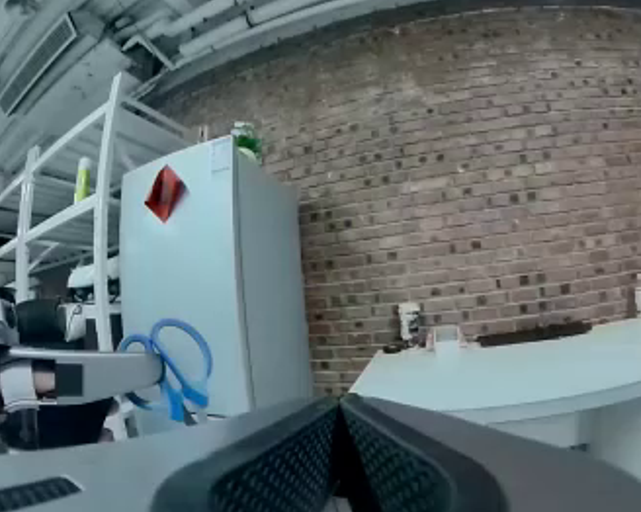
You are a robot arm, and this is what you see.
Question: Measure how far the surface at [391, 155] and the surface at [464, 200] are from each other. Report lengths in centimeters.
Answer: 38.3

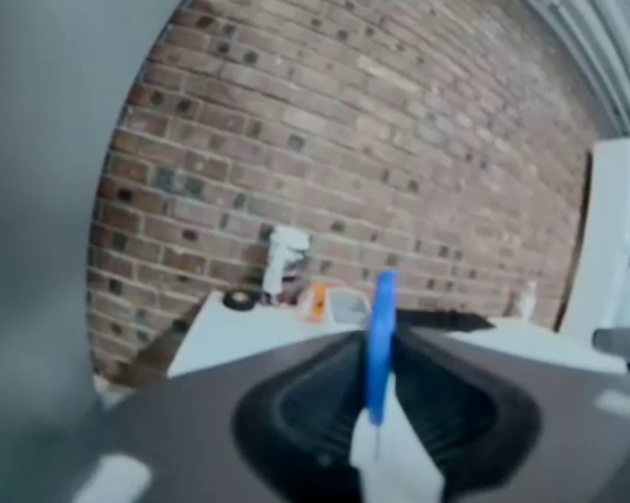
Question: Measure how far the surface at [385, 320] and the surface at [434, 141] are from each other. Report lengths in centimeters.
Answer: 71.7

